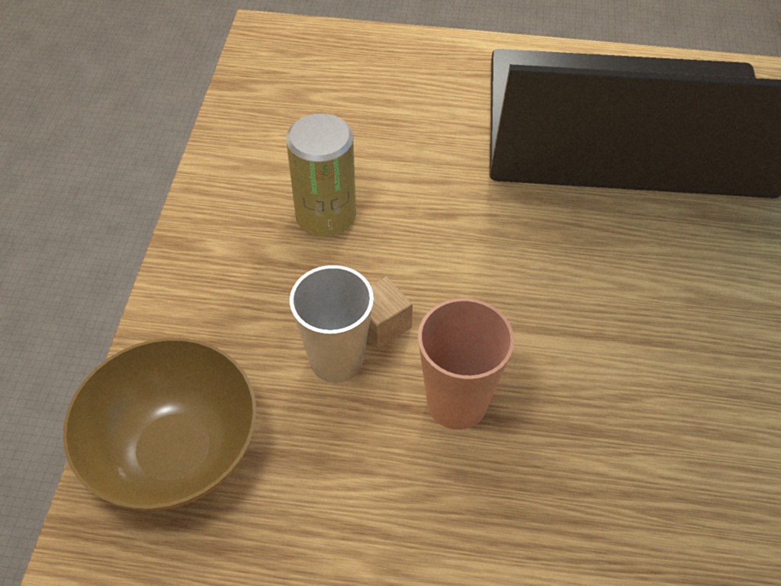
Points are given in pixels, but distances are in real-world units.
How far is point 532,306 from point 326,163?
0.251 m

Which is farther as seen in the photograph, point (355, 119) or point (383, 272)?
point (355, 119)

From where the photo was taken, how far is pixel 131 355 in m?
0.796

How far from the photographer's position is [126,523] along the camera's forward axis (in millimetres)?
758

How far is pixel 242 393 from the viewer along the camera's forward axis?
78.6cm

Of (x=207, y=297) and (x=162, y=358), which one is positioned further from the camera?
(x=207, y=297)

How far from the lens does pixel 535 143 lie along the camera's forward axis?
91.1cm

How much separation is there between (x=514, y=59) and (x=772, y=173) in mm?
343

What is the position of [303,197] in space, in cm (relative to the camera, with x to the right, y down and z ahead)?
(-8.8, -9.7, 89.7)

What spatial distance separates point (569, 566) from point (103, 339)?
1127 millimetres

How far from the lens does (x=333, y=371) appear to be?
2.680 ft

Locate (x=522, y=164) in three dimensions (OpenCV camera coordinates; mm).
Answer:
(142, -139, 954)

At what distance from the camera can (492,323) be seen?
0.765 metres

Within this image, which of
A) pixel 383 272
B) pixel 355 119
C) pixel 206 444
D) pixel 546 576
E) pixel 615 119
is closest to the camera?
pixel 546 576

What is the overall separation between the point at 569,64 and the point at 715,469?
0.541 meters

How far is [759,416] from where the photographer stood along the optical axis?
822 millimetres

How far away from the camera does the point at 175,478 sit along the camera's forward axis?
0.778 meters
